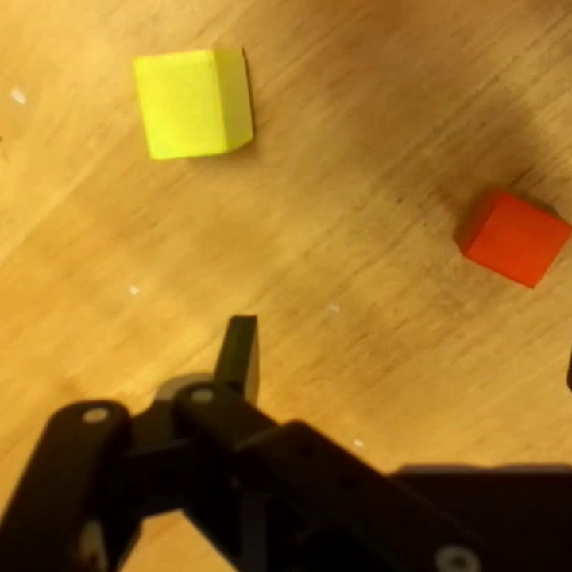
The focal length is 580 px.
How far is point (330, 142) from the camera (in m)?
0.227
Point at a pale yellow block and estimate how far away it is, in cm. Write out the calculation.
Position in the image: (191, 82)
Edge pixels: (141, 109), (249, 98)
Size in the image = √((249 − 141)² + (109 − 98)²) = 109 px
True size ≈ 3.9 cm
Depth = focal length × true size ÷ size in the image = 580 × 3.9 ÷ 109 = 20.8 cm
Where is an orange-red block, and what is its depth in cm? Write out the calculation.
Position in the image: (513, 239)
Edge pixels: (472, 218), (555, 257)
Size in the image = √((555 − 472)² + (257 − 218)²) = 92 px
True size ≈ 3.4 cm
Depth = focal length × true size ÷ size in the image = 580 × 3.4 ÷ 92 = 21.4 cm
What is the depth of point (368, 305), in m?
0.254
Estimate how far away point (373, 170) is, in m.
0.230
